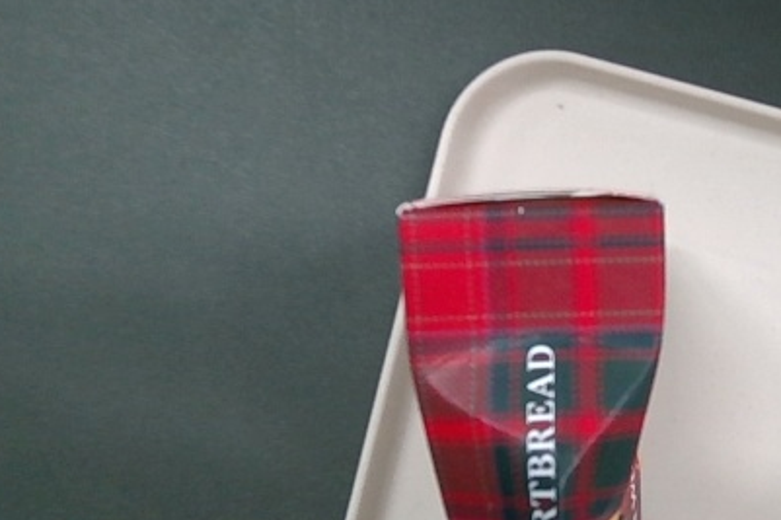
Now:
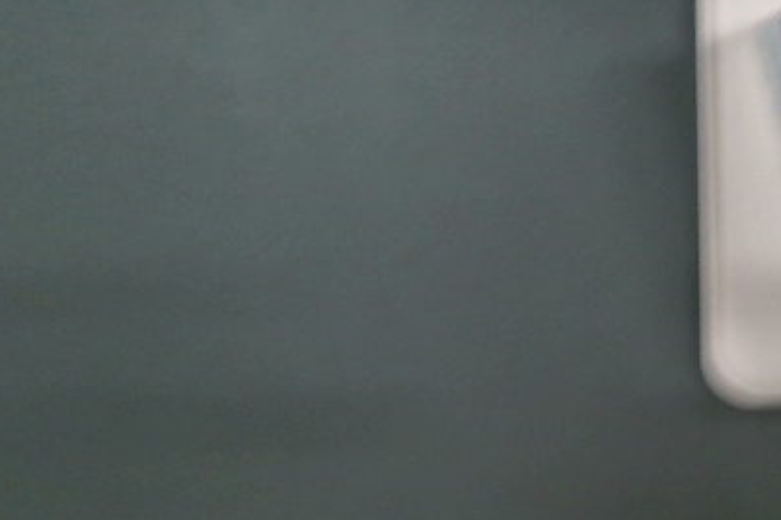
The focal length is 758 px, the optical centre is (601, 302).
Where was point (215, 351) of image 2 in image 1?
out of view
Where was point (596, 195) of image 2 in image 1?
[162, 427]
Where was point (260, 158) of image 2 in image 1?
out of view
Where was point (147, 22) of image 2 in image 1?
out of view
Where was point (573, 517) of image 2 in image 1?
out of view
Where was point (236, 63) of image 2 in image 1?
out of view
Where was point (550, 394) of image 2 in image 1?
out of view
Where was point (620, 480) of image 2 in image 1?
out of view
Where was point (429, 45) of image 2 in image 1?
out of view
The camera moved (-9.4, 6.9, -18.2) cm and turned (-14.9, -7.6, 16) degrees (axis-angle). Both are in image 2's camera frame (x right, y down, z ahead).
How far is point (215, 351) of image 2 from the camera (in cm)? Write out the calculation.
Match in image 1: out of view, so can't triangulate
Depth ≈ 46.3 cm
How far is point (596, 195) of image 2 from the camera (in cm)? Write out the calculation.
Match in image 1: (162, 427)
Lens distortion: small
Corrected for the turn = (162, 427) rotated by (14.9, 7.6, -16) degrees = (316, 322)
Shift in x = 316 − 596 = -280 px
Pixels from centre = 316 − 601 = -285 px
Depth = (focal length × move right − pixels from centre × move ahead) ÷ shift = (758 × (-9.4) − (-285) × (-18.2)) ÷ (-280) = (-7125.2 − 5187) ÷ (-280) = -12312.2 ÷ (-280) = 44.0 cm
